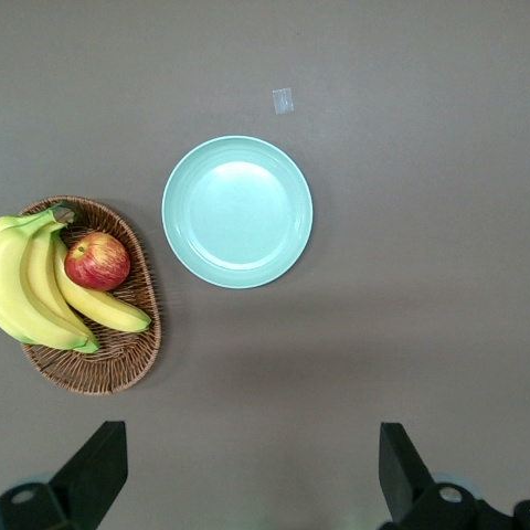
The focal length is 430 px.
end effector tip to the plate at (237, 203) distance = 44.1 cm
